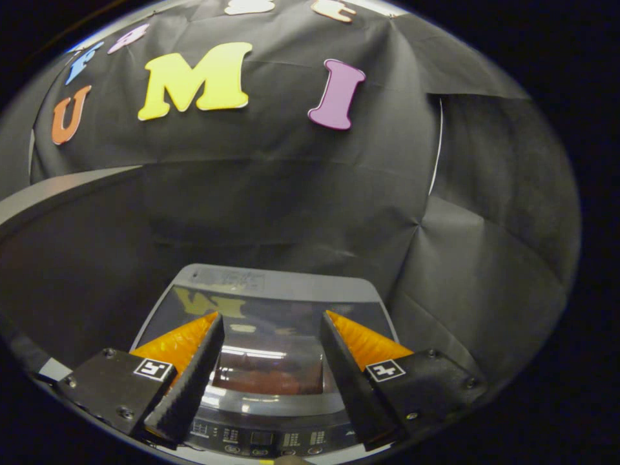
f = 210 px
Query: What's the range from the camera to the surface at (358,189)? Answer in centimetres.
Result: I'd say 65.5 cm.
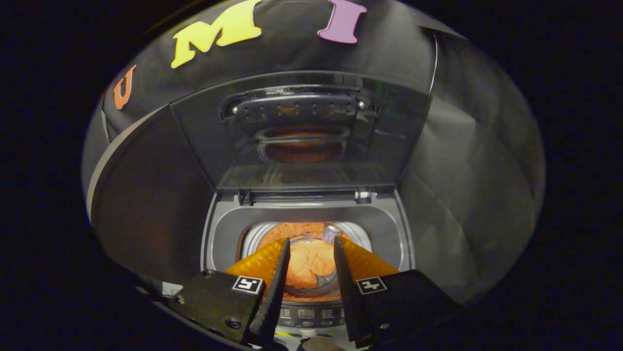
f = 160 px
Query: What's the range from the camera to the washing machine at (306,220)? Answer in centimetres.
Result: I'd say 30.6 cm.
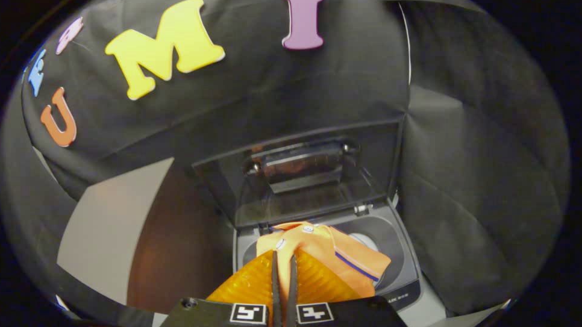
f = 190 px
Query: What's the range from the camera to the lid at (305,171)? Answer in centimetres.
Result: I'd say 32.6 cm.
